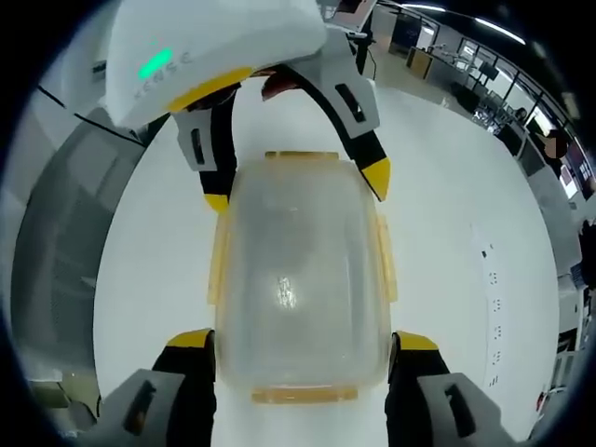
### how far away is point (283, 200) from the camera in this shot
approx. 14 cm

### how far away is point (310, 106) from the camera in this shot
approx. 31 cm

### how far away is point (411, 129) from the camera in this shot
approx. 30 cm

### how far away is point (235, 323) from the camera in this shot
approx. 11 cm

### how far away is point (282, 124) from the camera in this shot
approx. 28 cm

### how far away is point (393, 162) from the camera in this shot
approx. 26 cm

